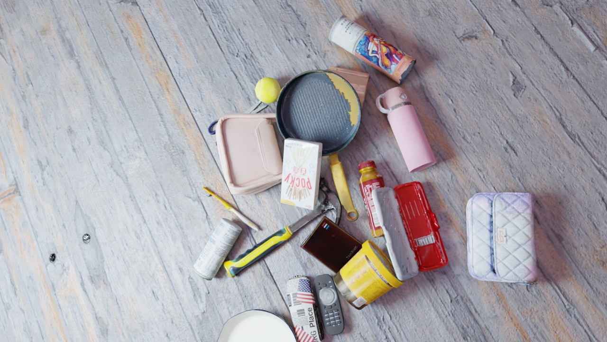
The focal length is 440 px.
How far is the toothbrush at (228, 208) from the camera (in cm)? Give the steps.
Opposite edges: (202, 187), (259, 230)
Real span parallel to the image plane ≈ 18.0 cm
Span in the image = √((259 − 202)² + (230 − 187)²) = 71 px
Depth = focal length × real span ÷ span in the image = 440 × 18.0 ÷ 71 = 111.5 cm
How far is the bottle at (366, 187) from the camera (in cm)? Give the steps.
Opposite edges: (365, 161), (383, 236)
Real span parallel to the image plane ≈ 17.8 cm
Span in the image = √((383 − 365)² + (236 − 161)²) = 77 px
Depth = focal length × real span ÷ span in the image = 440 × 17.8 ÷ 77 = 101.7 cm
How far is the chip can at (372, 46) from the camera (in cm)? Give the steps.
Opposite edges: (332, 24), (409, 72)
Real span parallel to the image plane ≈ 22.2 cm
Span in the image = √((409 − 332)² + (72 − 24)²) = 91 px
Depth = focal length × real span ÷ span in the image = 440 × 22.2 ÷ 91 = 107.3 cm
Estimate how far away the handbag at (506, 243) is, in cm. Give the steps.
Opposite edges: (501, 192), (501, 282)
Real span parallel to the image plane ≈ 19.2 cm
Span in the image = 282 − 192 = 90 px
Depth = focal length × real span ÷ span in the image = 440 × 19.2 ÷ 90 = 93.9 cm
